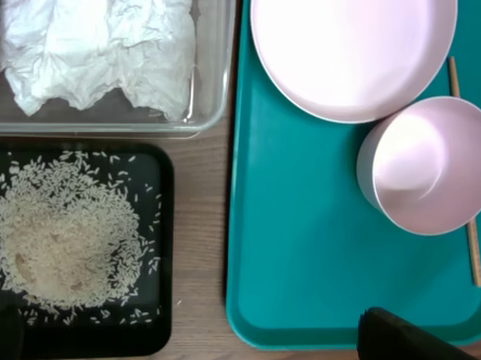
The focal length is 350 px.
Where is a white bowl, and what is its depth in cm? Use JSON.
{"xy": [431, 153], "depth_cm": 34.3}
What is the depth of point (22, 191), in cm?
31.4
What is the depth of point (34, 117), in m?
0.303
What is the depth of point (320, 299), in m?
0.362
